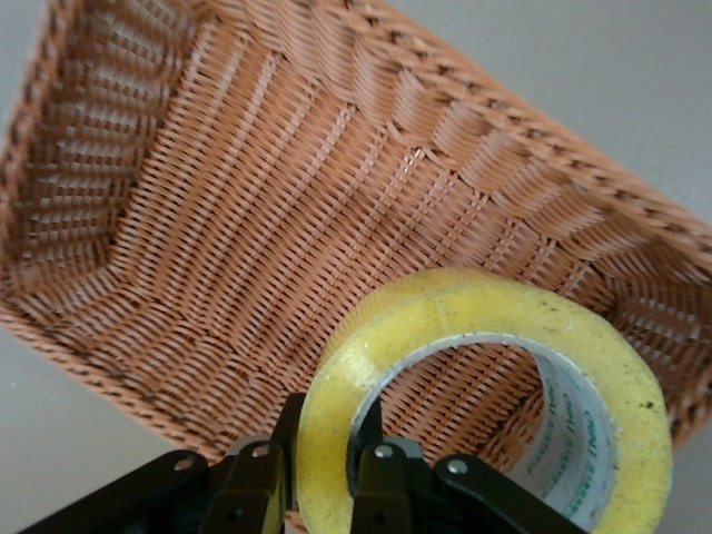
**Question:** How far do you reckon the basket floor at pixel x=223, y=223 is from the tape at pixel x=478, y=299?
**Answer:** 0.187m

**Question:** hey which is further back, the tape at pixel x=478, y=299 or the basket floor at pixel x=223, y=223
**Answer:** the basket floor

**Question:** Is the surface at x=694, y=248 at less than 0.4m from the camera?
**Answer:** yes

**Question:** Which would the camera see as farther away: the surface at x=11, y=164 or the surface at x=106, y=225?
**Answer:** the surface at x=106, y=225

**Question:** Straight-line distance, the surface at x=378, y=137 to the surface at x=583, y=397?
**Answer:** 0.165m

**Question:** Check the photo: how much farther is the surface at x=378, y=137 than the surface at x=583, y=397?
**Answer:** 0.100m

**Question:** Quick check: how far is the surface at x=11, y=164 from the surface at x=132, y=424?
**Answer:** 0.196m

